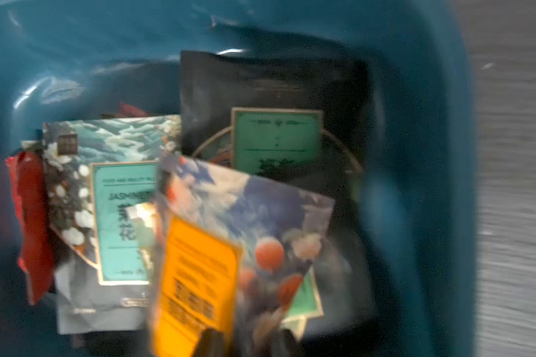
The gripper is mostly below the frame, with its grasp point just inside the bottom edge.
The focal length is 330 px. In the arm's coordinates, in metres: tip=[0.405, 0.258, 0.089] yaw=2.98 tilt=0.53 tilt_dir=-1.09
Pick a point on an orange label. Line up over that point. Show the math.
Orange label: at (200, 268)
Spot straight below the gripper: (290, 291)
Gap right in the picture ≈ -0.021 m
Gap up in the picture ≈ 0.017 m
Picture right, in the arm's axes = (cos(yaw), sin(yaw)) = (cos(2.98), sin(2.98)) = (-0.987, 0.161)
Picture up, in the arm's axes = (-sin(yaw), cos(yaw)) = (-0.161, -0.987)
Move = gap right × picture right + gap up × picture up = -0.021 × (-0.987, 0.161) + 0.017 × (-0.161, -0.987) = (0.018, -0.020) m
New position = tip + move = (0.405, 0.258) + (0.018, -0.020) = (0.423, 0.238) m
Length of the move = √(0.018² + (-0.020)²) = 0.027 m
Lined up already (within 0.02 m)? 0.027 ≥ 0.02, so no
